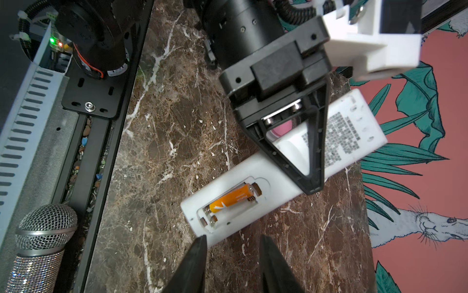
[request] Horizontal direction for moving the long slim white remote control at column 255, row 168 to the glittering microphone at column 45, row 228? (left/right)
[reply] left
[request] Given the glittering microphone at column 45, row 228, is the long slim white remote control at column 255, row 168 down or up from it in the picture?
[reply] up
[request] Does a 1 in forward stroke of the gripper leave the fingertips short of the glittering microphone at column 45, row 228? Write 1 for yes and 0 for no.
[reply] 1
